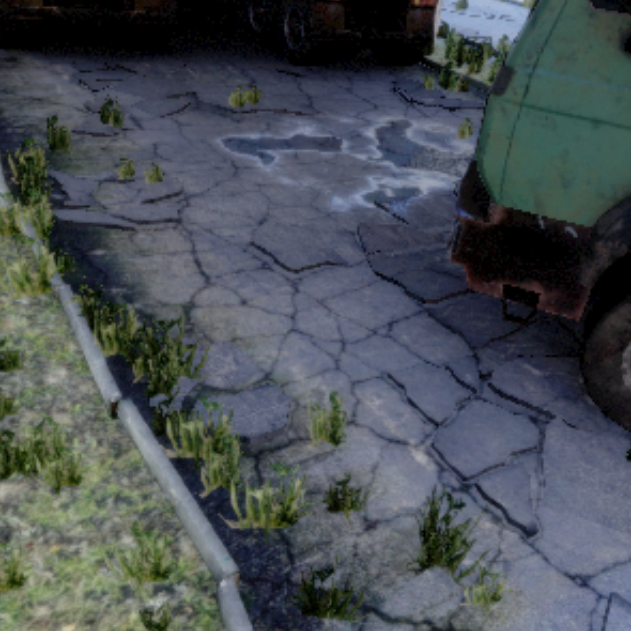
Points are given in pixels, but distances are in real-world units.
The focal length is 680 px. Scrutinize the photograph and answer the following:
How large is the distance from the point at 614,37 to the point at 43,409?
398 centimetres

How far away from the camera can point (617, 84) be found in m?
3.71

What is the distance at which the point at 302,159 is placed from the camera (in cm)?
890

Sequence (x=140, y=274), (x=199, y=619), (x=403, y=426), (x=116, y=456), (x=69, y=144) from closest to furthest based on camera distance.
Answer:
(x=199, y=619), (x=116, y=456), (x=403, y=426), (x=140, y=274), (x=69, y=144)

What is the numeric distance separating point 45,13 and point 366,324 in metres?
8.26

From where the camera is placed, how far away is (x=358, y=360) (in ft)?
17.0

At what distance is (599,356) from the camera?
4552 mm

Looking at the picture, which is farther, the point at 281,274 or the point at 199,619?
the point at 281,274

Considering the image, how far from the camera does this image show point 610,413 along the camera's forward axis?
4.72 meters

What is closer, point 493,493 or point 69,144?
point 493,493

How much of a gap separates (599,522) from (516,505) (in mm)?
525

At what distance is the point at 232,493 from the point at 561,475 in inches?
83.4

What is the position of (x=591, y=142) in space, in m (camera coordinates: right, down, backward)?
(1.61, -1.00, -3.89)

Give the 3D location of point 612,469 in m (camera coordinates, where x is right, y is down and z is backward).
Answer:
(1.96, 1.02, -4.29)

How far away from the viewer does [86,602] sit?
328 cm

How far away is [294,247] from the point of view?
6.61 metres

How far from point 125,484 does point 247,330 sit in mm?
1770

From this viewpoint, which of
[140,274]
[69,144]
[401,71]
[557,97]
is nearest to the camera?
[557,97]

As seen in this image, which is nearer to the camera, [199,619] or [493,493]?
[199,619]

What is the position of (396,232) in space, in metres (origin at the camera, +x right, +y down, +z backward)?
(0.88, -0.85, -7.11)

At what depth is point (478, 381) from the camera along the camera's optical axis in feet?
16.5

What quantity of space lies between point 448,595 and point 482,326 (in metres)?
2.76

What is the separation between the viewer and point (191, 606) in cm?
330
